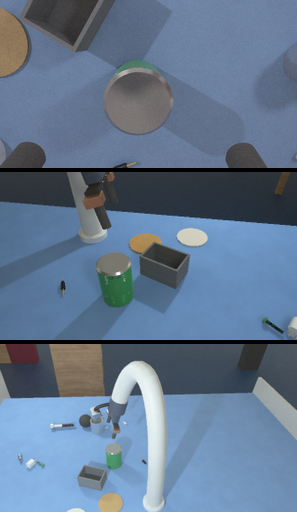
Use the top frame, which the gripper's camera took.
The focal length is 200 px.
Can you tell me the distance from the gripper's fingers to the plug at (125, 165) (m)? 0.259 metres
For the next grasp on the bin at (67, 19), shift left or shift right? left
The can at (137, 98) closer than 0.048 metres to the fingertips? no
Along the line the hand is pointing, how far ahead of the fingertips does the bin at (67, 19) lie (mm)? 226 millimetres
